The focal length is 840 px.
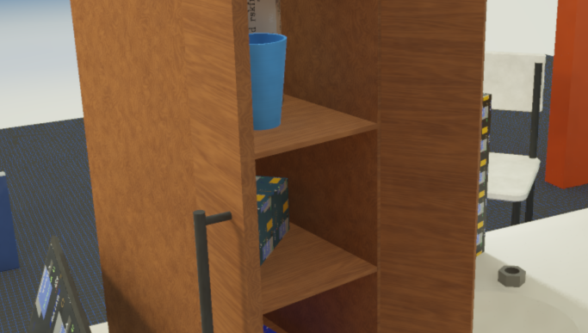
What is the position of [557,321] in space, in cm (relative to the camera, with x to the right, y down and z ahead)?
(38.8, 22.8, 123.0)

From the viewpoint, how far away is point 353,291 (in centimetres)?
107.4

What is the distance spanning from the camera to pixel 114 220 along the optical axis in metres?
1.072

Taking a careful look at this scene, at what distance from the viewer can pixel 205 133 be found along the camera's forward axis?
2.575ft

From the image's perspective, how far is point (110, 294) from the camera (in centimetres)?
114.3

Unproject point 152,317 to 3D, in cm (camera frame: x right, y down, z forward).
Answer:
(-17.4, 18.6, 103.5)

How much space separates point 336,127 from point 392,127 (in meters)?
0.065

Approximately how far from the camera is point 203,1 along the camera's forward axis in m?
0.730

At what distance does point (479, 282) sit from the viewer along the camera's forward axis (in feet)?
4.523

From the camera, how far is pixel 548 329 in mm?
1218

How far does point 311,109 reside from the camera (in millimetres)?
1028

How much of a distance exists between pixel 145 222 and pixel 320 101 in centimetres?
26.1

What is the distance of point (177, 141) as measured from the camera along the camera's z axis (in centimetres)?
87.2

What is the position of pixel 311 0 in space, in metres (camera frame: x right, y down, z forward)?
(0.021, -0.202, 1.014)

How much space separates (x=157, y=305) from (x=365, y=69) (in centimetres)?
37.9

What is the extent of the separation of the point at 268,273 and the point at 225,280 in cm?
21.1
